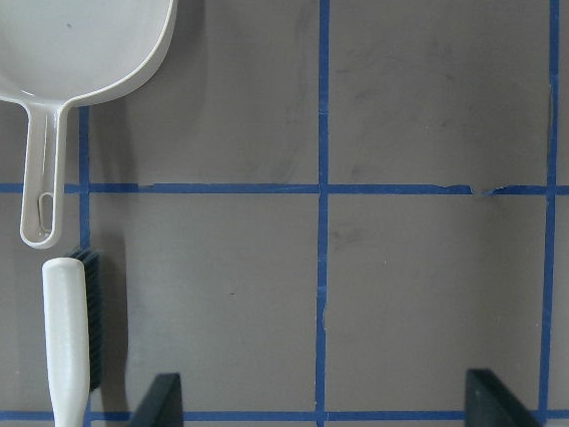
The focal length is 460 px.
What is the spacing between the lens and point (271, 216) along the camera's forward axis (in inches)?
18.77

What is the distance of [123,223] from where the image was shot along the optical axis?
47.8cm

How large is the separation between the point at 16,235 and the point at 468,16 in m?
0.513

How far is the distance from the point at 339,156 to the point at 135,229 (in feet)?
0.727

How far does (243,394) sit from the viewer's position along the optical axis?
0.487 meters

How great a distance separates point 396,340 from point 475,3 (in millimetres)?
355

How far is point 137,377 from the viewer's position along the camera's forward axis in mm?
487

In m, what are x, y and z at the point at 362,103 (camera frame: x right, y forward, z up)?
(0.079, 0.470, 0.112)

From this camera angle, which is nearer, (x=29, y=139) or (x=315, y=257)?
(x=29, y=139)

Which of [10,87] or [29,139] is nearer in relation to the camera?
[29,139]

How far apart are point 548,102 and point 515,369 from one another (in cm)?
28.0

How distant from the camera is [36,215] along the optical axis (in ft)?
1.367

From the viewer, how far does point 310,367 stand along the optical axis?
48.5cm

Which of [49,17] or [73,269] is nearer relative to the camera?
[73,269]

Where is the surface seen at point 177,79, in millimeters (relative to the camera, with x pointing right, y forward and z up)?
(-108, 469, 136)

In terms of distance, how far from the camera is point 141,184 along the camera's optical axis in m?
0.475

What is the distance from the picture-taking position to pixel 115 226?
1.568 feet

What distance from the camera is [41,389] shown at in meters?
0.487

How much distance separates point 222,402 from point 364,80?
1.195 ft

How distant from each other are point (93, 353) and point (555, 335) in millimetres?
477

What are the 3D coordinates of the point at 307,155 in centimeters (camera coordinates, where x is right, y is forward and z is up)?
(2.3, 47.3, 5.9)
